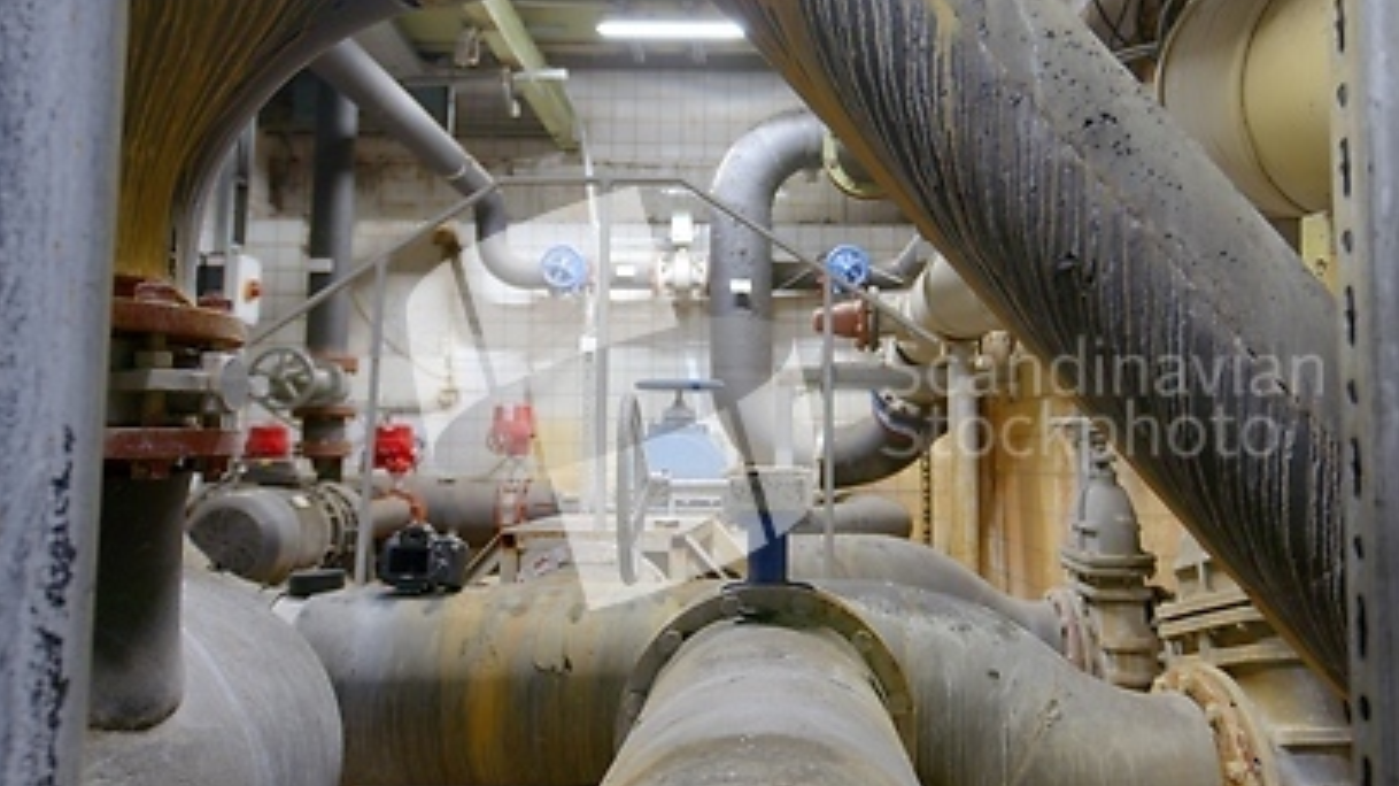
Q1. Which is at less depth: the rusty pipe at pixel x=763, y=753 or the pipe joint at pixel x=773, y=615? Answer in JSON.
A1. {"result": "rusty pipe"}

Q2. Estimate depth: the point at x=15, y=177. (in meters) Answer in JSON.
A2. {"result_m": 0.849}

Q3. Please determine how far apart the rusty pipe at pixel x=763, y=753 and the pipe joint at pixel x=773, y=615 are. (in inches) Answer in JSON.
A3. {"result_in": 24.4}

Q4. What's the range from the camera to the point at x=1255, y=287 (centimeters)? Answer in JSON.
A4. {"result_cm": 120.9}

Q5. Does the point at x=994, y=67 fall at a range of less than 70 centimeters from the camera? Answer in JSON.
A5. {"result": false}

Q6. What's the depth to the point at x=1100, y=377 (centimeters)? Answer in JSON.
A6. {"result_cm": 125.2}

